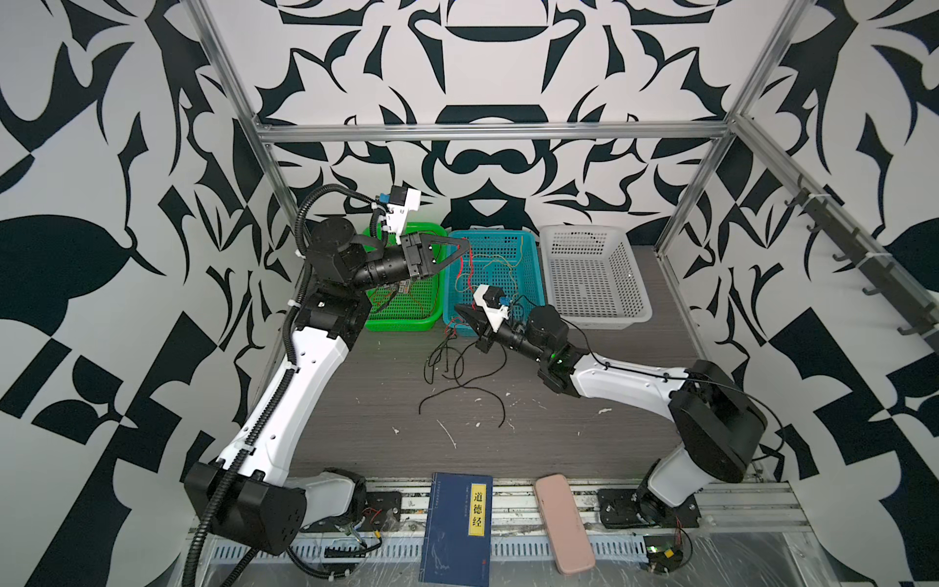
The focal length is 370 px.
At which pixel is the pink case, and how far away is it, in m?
(573, 552), 0.693 m
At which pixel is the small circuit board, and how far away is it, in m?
(664, 551), 0.717 m
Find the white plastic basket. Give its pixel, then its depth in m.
(593, 276), 1.163 m
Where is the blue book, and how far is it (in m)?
(457, 551), 0.698 m
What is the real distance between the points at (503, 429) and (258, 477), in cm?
58.1
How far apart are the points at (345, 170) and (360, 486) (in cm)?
81.2
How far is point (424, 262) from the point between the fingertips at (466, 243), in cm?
7.8
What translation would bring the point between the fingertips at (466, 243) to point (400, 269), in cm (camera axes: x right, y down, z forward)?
-9.7, 4.3, -3.8
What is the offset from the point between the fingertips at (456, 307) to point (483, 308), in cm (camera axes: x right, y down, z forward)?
5.2, -0.5, -10.0
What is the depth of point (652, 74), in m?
0.871
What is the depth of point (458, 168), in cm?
104.9
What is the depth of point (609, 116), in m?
0.956
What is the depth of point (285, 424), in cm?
41.8
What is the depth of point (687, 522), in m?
0.736
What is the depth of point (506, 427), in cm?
87.0
